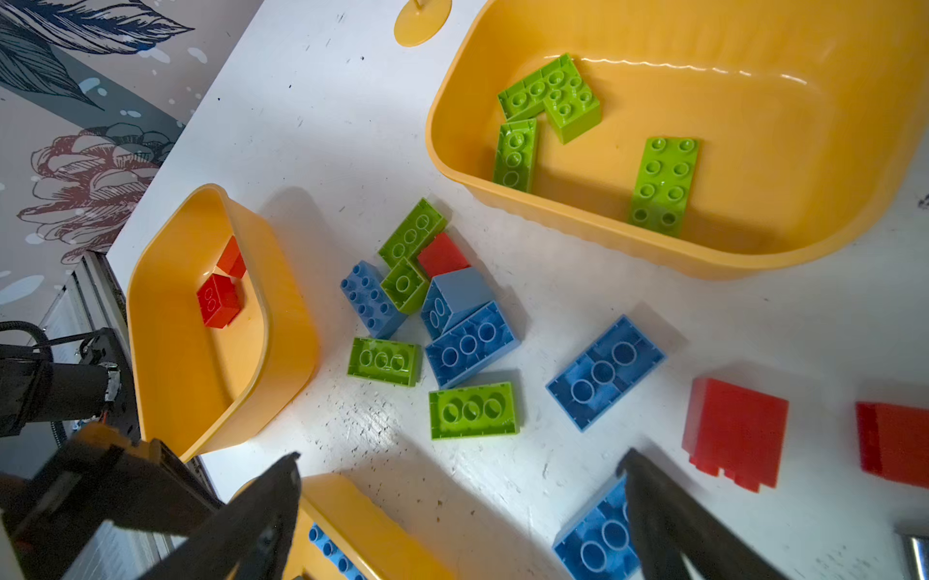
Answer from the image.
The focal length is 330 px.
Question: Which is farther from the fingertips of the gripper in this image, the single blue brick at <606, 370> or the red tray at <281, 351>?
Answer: The red tray

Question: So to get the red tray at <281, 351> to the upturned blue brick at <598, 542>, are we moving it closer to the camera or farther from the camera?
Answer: Closer

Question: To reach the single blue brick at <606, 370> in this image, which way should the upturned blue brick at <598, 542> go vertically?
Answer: Up

